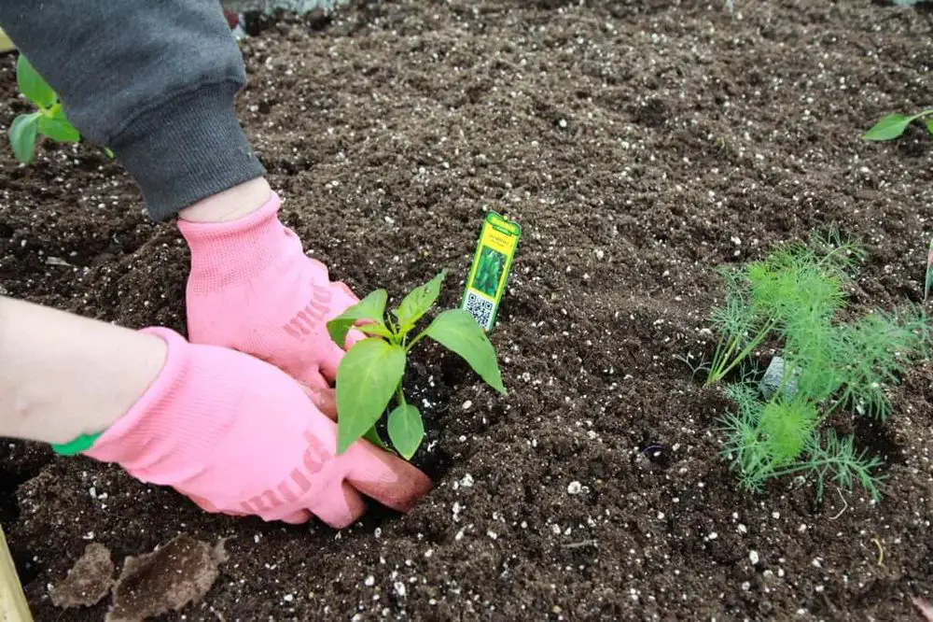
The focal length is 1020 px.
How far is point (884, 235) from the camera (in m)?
0.825
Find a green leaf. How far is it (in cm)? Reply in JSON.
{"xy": [366, 387], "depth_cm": 57.2}
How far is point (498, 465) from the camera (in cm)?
67.0
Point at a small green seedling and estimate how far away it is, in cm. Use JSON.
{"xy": [389, 362], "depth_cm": 58.2}
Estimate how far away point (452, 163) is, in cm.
87.9
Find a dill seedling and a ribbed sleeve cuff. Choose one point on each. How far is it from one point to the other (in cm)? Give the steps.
Dill seedling: pixel (811, 365), depth ≈ 65.8 cm
Ribbed sleeve cuff: pixel (187, 148), depth ≈ 69.2 cm
Gap in the image plane ≈ 43.9 cm
Depth gap = 69.2 - 65.8 = 3.4 cm
Total distance = sqrt(gap in the image plane^2 + depth gap^2) = sqrt(43.9^2 + 3.4^2) = 44.0 cm
